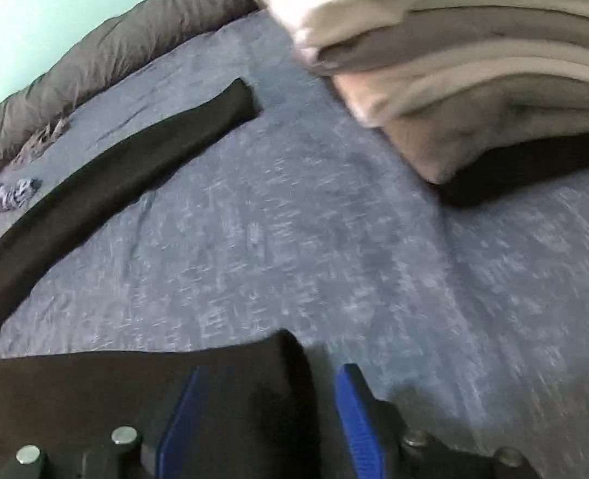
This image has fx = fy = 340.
- please estimate depth for the crumpled grey garment at (10, 194)
- 55.2 cm.
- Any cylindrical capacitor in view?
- No.
- dark rolled duvet visible?
- Yes.
